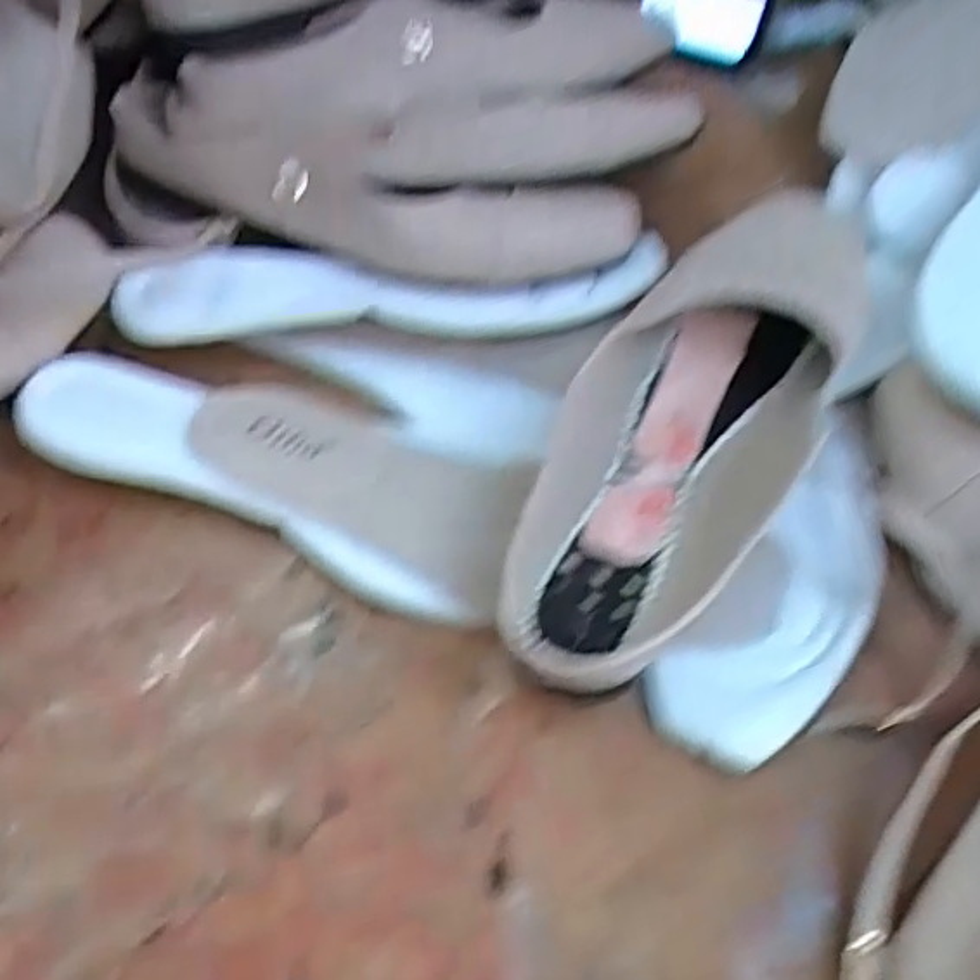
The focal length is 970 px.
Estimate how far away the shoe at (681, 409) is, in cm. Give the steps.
Edge pixels: (835, 212), (524, 666)
Actual span parallel to the image plane ≈ 21.9 cm
Span in the image = sqrt((835 - 524)^2 + (666 - 212)^2) = 550 px
Depth = focal length * actual span / span in the image = 970 * 21.9 / 550 = 38.6 cm
